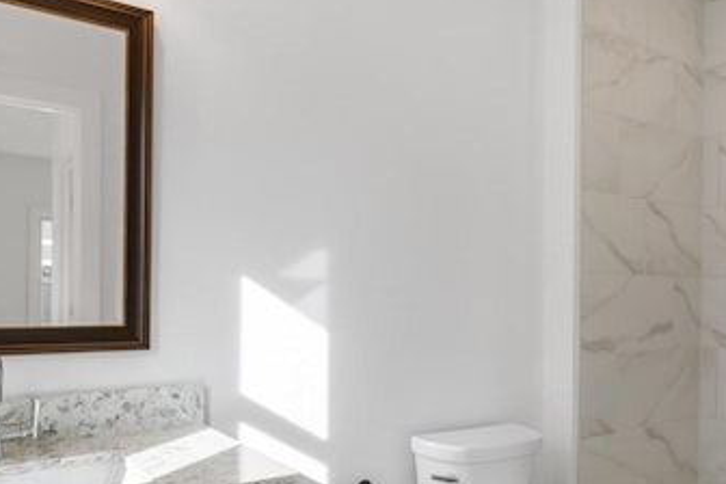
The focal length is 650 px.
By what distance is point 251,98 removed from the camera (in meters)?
1.82

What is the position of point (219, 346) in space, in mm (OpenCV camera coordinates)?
(-374, 280, 1729)

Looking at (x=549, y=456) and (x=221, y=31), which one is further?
(x=549, y=456)

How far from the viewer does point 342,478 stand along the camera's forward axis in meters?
1.88

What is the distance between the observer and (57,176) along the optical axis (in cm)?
158

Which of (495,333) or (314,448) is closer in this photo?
(314,448)

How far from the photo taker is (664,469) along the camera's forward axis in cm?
248

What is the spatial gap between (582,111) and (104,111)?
60.8 inches

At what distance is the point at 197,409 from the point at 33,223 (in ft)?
1.91

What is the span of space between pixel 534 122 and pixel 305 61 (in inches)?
36.5

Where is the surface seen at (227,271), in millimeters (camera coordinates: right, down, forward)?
(-353, 82, 1755)

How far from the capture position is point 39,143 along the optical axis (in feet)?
5.15

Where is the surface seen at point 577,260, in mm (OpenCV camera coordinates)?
(757, 68, 2251)

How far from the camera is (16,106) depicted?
156 centimetres

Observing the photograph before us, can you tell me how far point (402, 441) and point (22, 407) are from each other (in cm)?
105

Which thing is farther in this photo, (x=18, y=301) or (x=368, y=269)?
(x=368, y=269)

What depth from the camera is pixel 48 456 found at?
1340 mm

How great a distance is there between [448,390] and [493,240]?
1.77 ft

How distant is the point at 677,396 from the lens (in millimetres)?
2563

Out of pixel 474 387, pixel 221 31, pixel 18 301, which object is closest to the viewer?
pixel 18 301

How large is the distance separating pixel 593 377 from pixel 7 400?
1802mm

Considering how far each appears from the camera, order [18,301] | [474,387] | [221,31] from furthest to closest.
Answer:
[474,387] > [221,31] > [18,301]

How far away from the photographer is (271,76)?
6.09 ft
